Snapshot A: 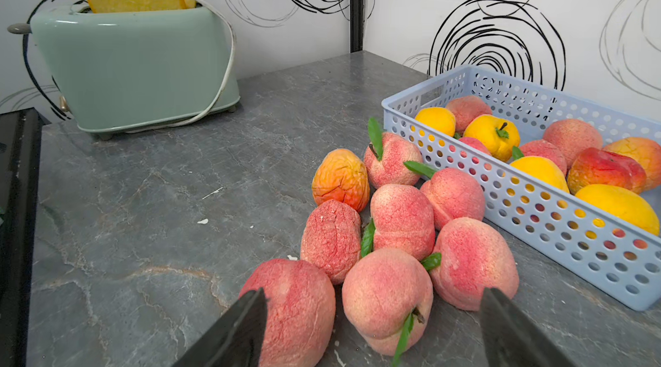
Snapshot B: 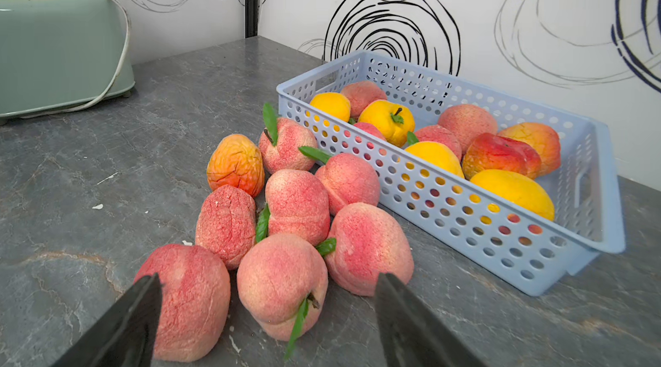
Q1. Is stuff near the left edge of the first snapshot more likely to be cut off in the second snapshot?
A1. yes

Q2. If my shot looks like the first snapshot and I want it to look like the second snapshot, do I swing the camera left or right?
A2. right

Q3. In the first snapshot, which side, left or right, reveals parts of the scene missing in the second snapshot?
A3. left

